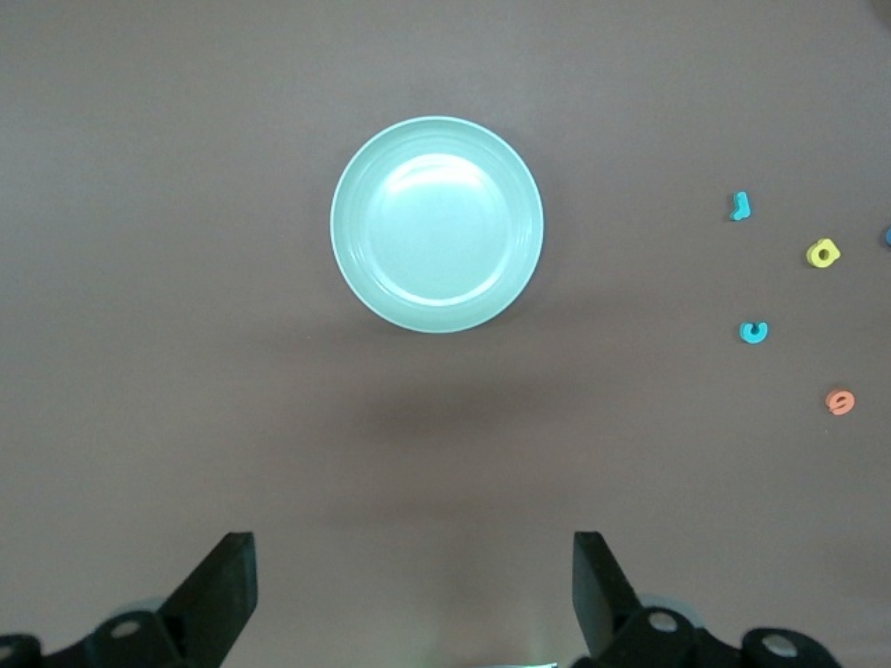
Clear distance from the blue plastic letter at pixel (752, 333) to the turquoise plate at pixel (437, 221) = 224 mm
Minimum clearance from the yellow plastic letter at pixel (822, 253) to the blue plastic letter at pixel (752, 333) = 70 mm
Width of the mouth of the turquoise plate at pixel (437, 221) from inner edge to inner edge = 185 mm
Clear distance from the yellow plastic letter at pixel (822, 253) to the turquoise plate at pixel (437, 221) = 267 mm
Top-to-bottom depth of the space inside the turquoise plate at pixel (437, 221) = 18 mm
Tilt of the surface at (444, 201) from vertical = 90 degrees
